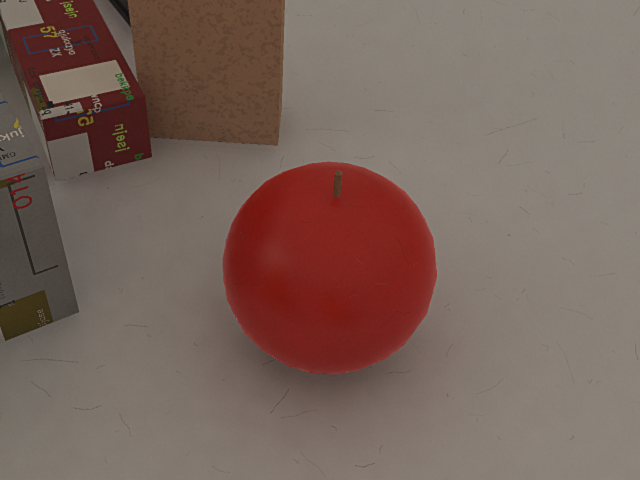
whats closer to the camera pixel x=302, y=190 or pixel x=112, y=13
A) pixel x=112, y=13 B) pixel x=302, y=190
=> B)
depth of pixel x=326, y=224
A) 579 millimetres B) 273 millimetres
=> B)
How far is pixel x=134, y=92 from me, looking through this camera?
A) 254 millimetres B) 371 millimetres
=> B)
In this picture, how far from the camera is pixel x=117, y=216?
A) 369 millimetres B) 192 millimetres
=> A)
Say the depth of pixel x=2, y=464.
A) 284 millimetres B) 81 millimetres C) 187 millimetres D) 123 millimetres
=> A)
Please report the distance between the lens and pixel x=216, y=250.
A) 196 millimetres B) 358 millimetres
=> B)
